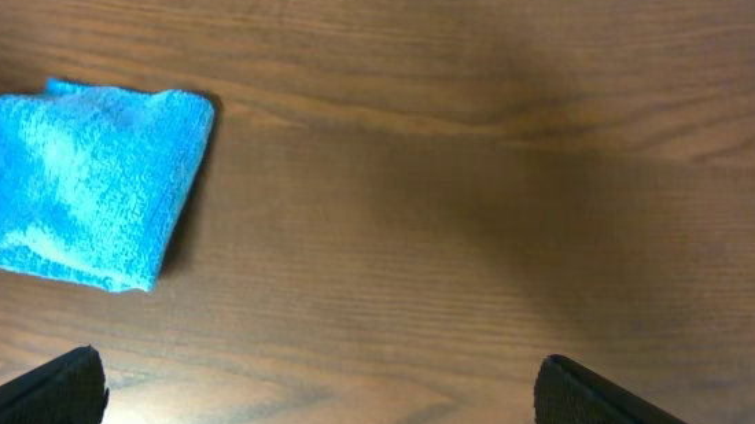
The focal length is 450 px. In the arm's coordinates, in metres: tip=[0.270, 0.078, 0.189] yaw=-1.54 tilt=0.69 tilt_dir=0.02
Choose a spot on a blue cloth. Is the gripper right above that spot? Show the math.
Blue cloth: at (70, 162)
Spot straight below the gripper: (311, 357)
Gap right in the image ~ -0.149 m
Gap up in the image ~ 0.113 m
Image right, in the arm's axes = (cos(yaw), sin(yaw)) = (cos(-1.54), sin(-1.54)) = (0.031, -1.000)
Image up, in the arm's axes = (-sin(yaw), cos(yaw)) = (1.000, 0.031)
Move = gap right * image right + gap up * image up = -0.149 * (0.031, -1.000) + 0.113 * (1.000, 0.031) = (0.108, 0.153) m
New position = tip + move = (0.270, 0.078) + (0.108, 0.153) = (0.378, 0.231) m
Length of the move = sqrt(0.108**2 + 0.153**2) = 0.187 m
Lined up (within 0.02 m)? 0.187 >= 0.02, so no
